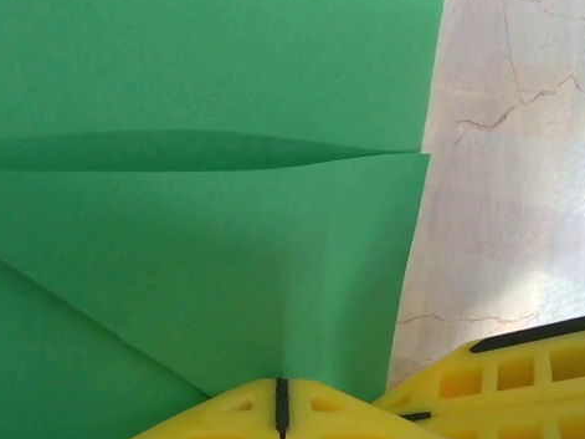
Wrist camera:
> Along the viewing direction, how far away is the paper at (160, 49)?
6.5 centimetres.
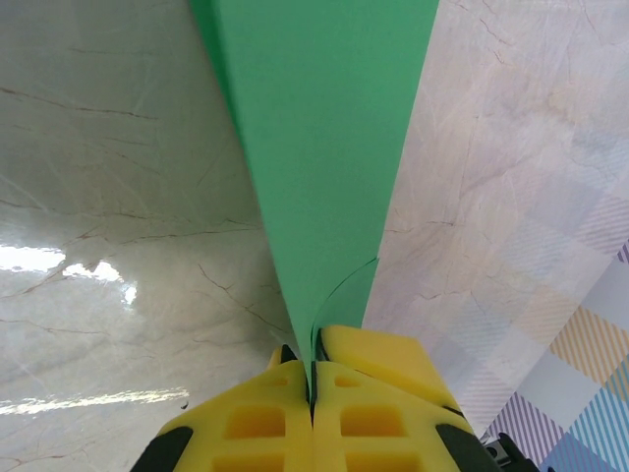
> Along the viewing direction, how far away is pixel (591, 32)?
19.6 centimetres.
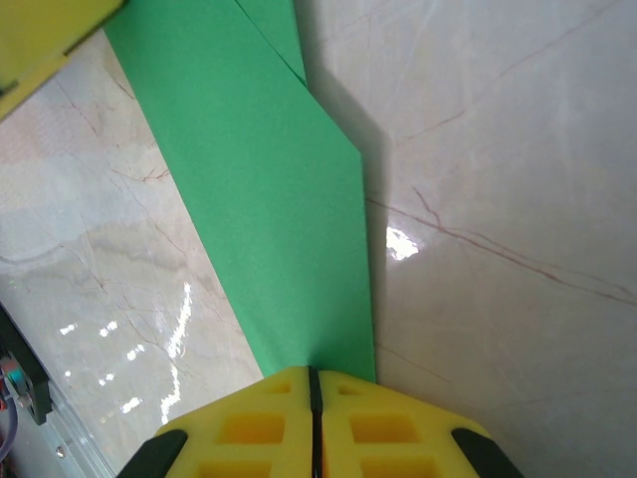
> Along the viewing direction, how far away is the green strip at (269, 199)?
7.4 centimetres.
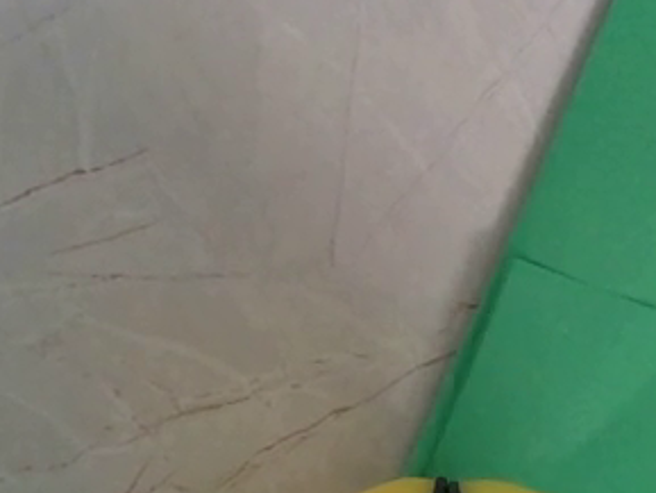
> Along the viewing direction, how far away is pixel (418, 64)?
9.1 centimetres.
